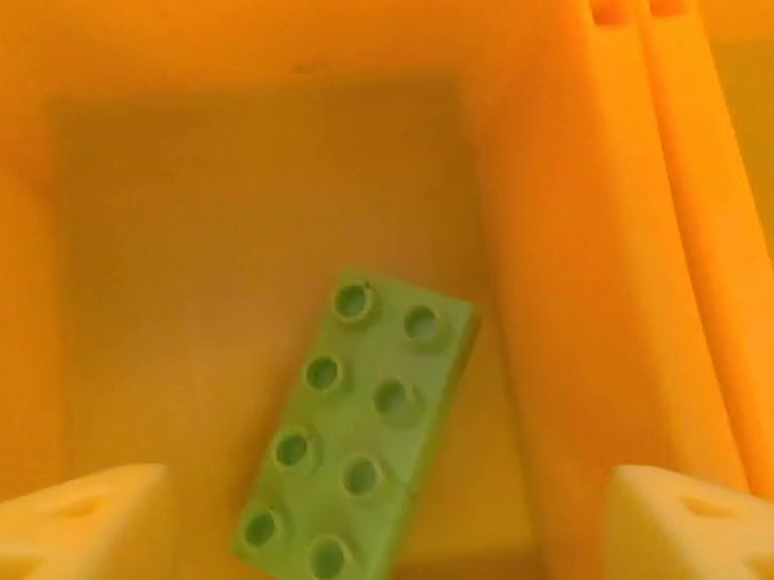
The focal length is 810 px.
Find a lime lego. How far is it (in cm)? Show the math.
Location: (358, 440)
Endpoints: (282, 416), (426, 466)
Apparent size = √((426 − 282)² + (466 − 416)²) = 152 px
Real size ≈ 3.1 cm
Depth = focal length × real size ÷ apparent size = 810 × 3.1 ÷ 152 = 16.5 cm
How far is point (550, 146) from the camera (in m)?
0.143
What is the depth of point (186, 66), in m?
0.171
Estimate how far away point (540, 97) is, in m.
0.146
